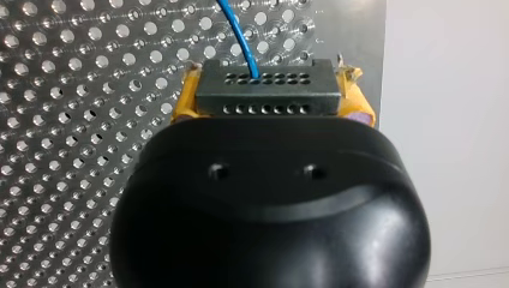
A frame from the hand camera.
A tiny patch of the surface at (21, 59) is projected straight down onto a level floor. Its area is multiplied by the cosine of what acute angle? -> around 0 degrees
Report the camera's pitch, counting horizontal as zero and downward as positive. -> around 68 degrees
